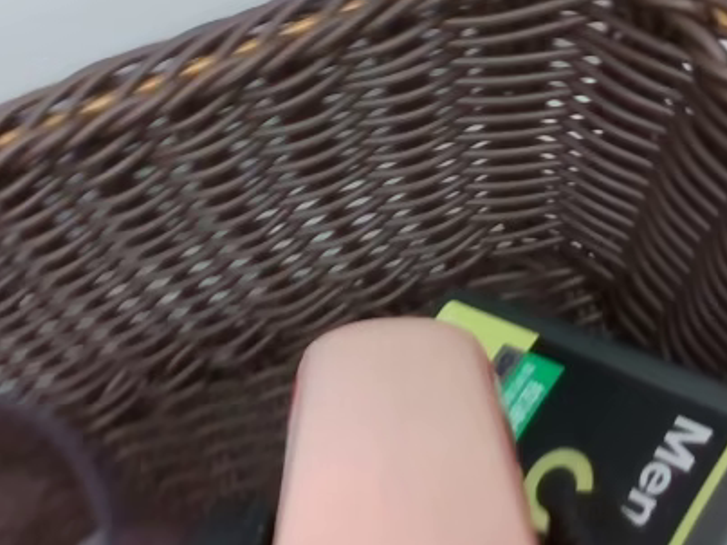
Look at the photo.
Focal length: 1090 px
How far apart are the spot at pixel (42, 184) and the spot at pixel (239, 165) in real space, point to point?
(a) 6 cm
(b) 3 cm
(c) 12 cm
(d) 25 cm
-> (a)
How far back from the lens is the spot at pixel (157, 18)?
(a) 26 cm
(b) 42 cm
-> (b)
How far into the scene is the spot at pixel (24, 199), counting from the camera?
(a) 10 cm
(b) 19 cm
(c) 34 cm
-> (c)
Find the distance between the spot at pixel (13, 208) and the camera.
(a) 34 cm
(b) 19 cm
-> (a)
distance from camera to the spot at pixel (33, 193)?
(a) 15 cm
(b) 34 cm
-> (b)
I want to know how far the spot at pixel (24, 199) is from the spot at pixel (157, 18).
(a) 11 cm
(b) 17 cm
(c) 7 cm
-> (a)
